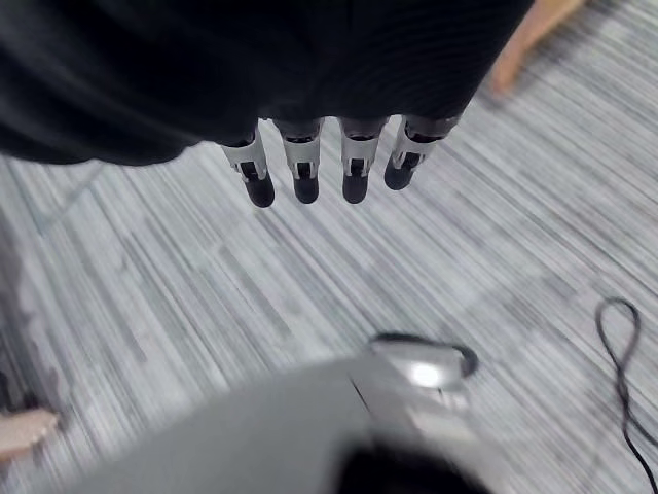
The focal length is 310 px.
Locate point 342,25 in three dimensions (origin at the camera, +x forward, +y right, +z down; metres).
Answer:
(0.045, 0.003, -0.035)

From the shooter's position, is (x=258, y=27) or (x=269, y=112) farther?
(x=269, y=112)

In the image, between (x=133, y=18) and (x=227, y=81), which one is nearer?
(x=133, y=18)

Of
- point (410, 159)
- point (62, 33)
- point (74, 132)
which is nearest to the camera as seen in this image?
point (62, 33)

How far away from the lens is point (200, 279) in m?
0.692

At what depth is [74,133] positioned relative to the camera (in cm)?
6.0

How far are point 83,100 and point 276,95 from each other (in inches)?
1.45

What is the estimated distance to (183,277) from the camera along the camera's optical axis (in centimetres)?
70.8

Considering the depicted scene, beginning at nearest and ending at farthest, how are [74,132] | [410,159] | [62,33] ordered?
[62,33], [74,132], [410,159]

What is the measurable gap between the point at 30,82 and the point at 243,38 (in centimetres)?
3.3

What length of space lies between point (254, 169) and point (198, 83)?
0.272 ft

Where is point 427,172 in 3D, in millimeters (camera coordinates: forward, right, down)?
(603, 208, -170)

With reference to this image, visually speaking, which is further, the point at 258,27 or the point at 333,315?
the point at 333,315

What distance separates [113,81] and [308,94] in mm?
38

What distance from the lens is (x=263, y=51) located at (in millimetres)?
54

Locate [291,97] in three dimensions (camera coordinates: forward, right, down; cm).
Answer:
(7.1, -0.7, -3.7)

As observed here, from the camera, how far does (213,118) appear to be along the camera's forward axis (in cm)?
7.0

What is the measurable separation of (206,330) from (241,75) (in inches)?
25.99

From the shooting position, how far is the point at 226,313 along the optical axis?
2.132 ft

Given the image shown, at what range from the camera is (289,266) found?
0.634 meters

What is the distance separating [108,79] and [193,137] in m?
0.026

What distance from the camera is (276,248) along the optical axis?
2.153 feet

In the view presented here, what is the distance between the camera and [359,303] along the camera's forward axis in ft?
1.779
